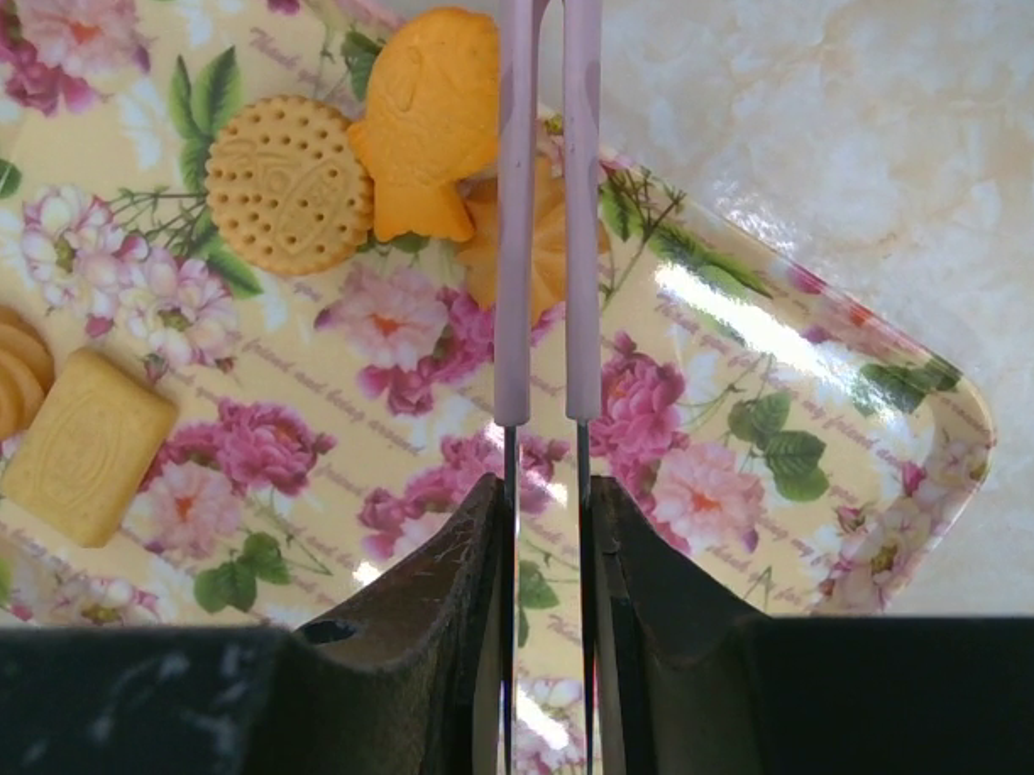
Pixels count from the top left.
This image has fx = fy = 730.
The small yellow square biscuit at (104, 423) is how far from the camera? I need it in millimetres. 215
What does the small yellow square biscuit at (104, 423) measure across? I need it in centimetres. 3.5
